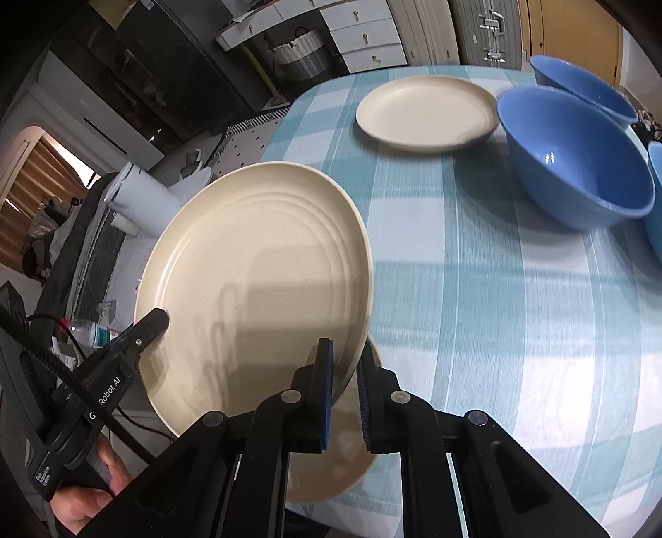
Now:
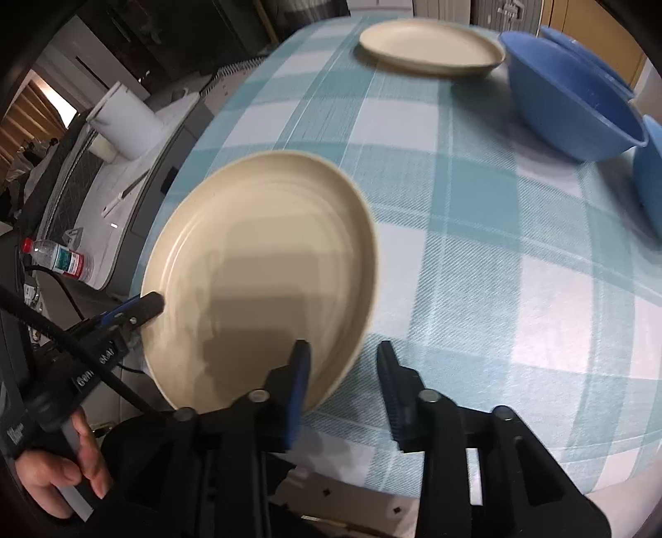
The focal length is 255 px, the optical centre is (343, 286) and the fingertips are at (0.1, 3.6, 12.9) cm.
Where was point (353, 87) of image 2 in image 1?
[359, 184]
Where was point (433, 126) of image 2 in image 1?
[440, 226]
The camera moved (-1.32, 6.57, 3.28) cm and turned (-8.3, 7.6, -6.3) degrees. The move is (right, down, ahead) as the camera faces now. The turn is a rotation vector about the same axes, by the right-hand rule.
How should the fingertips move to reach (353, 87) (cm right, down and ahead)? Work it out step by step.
Same point in image 1: (359, 184)
Lens distortion: too large to triangulate
Depth by eye: about 21.2 cm
Right of the camera: about 1.2 cm
Down from the camera: about -21.4 cm
Offset = (right, down, depth) - fingertips = (1.2, -21.4, 21.2) - (0.1, 3.6, 12.9) = (1.1, -25.0, 8.3) cm
Between the fingers? no
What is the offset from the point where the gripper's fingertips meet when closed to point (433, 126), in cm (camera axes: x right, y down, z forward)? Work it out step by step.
Same point in image 1: (440, 226)
Lens distortion: too large to triangulate
Depth by eye: about 18.1 cm
Right of the camera: about 7.9 cm
Down from the camera: about -14.1 cm
Offset = (right, down, depth) - fingertips = (7.9, -14.1, 18.1) - (0.1, 3.6, 12.9) = (7.8, -17.7, 5.2) cm
Between the fingers? no
